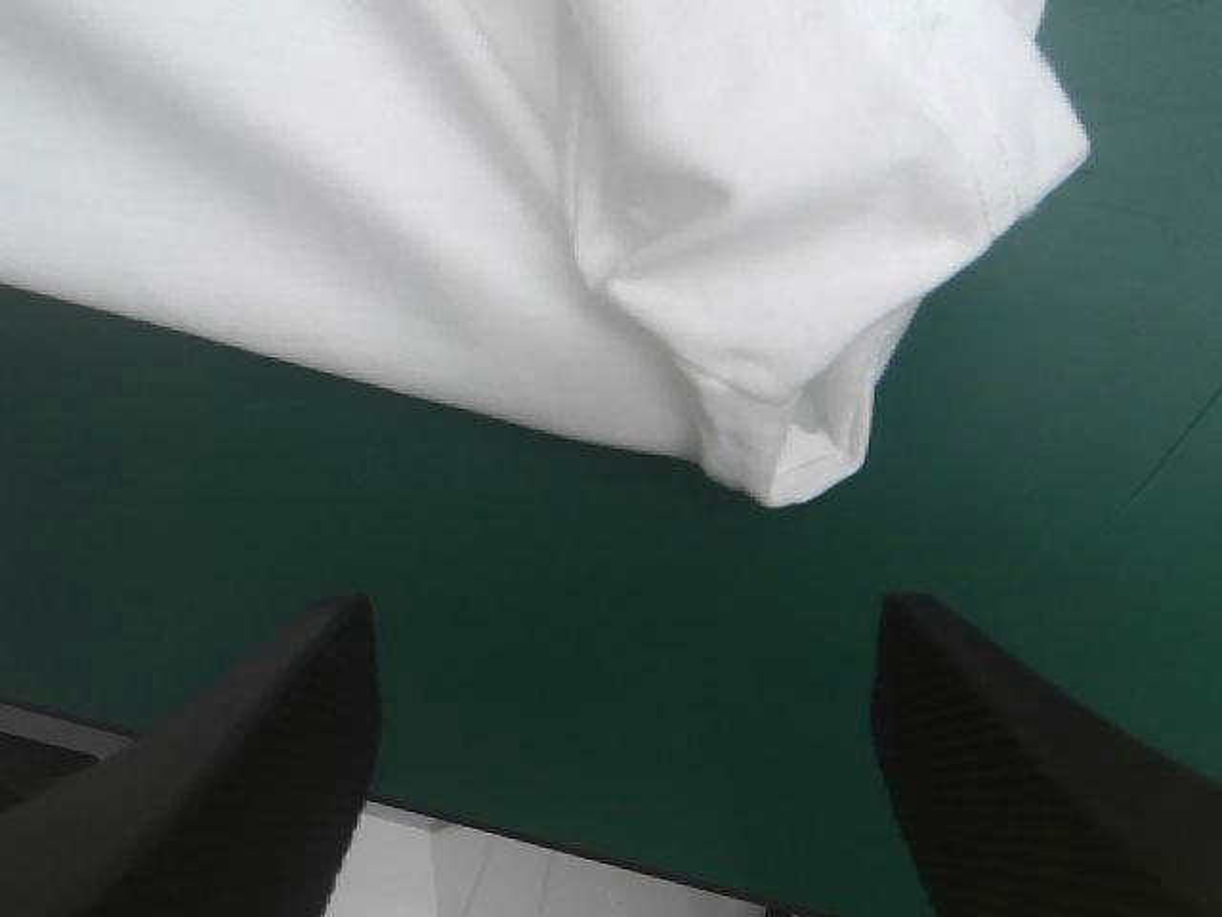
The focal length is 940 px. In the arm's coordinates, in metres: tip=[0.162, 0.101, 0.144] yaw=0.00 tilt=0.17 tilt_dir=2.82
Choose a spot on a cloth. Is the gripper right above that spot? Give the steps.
Cloth: pixel (634, 224)
Going straight down, the gripper lands at: (672, 469)
Gap right in the picture: about -0.005 m
Gap up in the picture: about 0.052 m
Picture right, in the arm's axes = (cos(yaw), sin(yaw)) = (cos(0.00), sin(0.00)) = (1.000, 0.000)
Picture up, in the arm's axes = (-sin(yaw), cos(yaw)) = (0.000, 1.000)
Move = gap right * picture right + gap up * picture up = -0.005 * (1.000, 0.000) + 0.052 * (0.000, 1.000) = (-0.005, 0.052) m
Goal = tip + move = (0.162, 0.101) + (-0.005, 0.052) = (0.157, 0.153) m
Length of the move = sqrt((-0.005)^2 + 0.052^2) = 0.052 m
Lined up (within 0.02 m)? 0.052 >= 0.02, so no
